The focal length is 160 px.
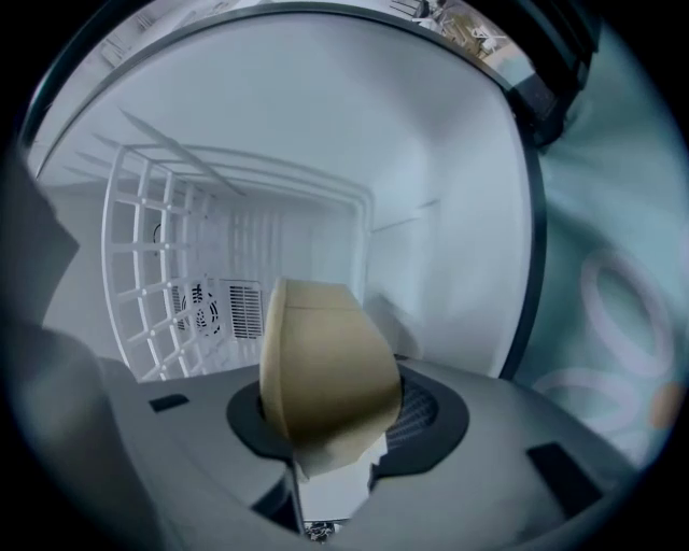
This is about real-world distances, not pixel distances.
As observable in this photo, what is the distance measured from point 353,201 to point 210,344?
1.079ft

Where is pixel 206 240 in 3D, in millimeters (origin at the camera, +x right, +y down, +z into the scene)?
(-207, -50, 197)

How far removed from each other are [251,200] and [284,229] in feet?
0.204

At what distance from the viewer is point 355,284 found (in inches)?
9.01

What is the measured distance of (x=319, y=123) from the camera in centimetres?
7.1

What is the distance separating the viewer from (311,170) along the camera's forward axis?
0.418ft

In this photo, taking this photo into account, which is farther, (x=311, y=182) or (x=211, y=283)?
(x=211, y=283)

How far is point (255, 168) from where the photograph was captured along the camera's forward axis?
11.9cm

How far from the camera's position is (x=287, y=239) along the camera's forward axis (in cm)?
21.9

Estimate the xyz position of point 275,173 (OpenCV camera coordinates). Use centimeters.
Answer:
(-6.6, -9.4, 13.2)

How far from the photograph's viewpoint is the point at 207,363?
0.745 feet

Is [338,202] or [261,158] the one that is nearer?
[261,158]

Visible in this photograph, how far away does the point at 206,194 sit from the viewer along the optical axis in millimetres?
165

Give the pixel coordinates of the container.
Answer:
(323, 356)

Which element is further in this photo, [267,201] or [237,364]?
[237,364]

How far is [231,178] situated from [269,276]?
0.137 meters

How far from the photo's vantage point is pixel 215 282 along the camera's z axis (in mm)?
208

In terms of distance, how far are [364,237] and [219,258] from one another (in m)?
0.213
